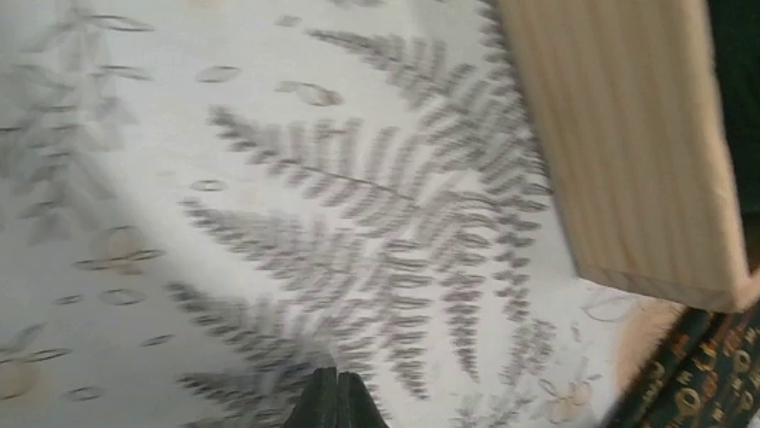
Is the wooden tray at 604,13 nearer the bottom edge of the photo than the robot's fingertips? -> no
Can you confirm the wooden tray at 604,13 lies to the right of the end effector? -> yes
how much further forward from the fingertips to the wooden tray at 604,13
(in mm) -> 50
